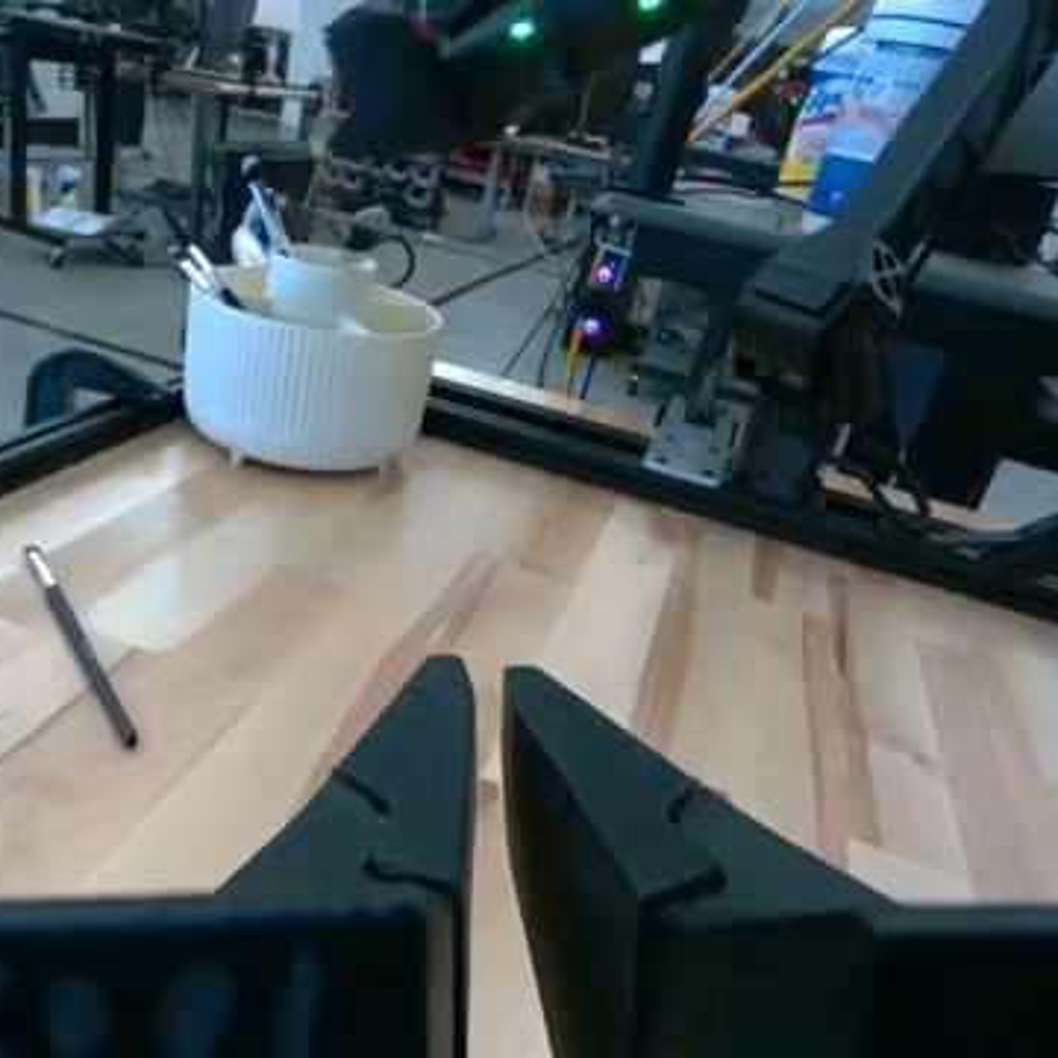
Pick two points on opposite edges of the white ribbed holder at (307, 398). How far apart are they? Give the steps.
Real size ≈ 14.1 cm
Opposite edges: (186, 379), (430, 379)
Size in pixels = 430 - 186 = 244 px
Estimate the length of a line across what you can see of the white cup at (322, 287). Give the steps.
Real size ≈ 5.8 cm
Opposite edges: (268, 278), (369, 295)
Size in pixels = √((369 - 268)² + (295 - 278)²) = 102 px
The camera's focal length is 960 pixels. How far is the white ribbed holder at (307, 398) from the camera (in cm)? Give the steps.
Depth = focal length · real size / size in pixels = 960 · 14.1 / 244 = 55.5 cm
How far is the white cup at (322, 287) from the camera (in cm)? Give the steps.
Depth = focal length · real size / size in pixels = 960 · 5.8 / 102 = 54.6 cm
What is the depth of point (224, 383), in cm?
53.1
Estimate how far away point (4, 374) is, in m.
2.897
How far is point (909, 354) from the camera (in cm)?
84.6
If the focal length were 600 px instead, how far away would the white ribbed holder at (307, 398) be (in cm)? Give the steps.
Depth = focal length · real size / size in pixels = 600 · 14.1 / 244 = 34.7 cm
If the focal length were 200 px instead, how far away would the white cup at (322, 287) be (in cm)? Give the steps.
Depth = focal length · real size / size in pixels = 200 · 5.8 / 102 = 11.4 cm
